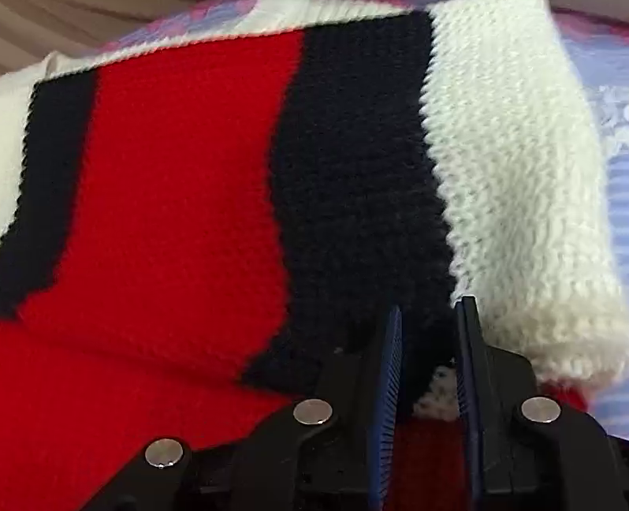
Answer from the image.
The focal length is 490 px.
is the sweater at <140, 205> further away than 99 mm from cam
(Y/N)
Y
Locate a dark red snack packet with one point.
This photo doesn't show any dark red snack packet.
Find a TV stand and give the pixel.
I can't answer that: there isn't a TV stand in the photo.
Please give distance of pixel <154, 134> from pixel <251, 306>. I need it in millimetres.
78 mm
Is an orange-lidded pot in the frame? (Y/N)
N
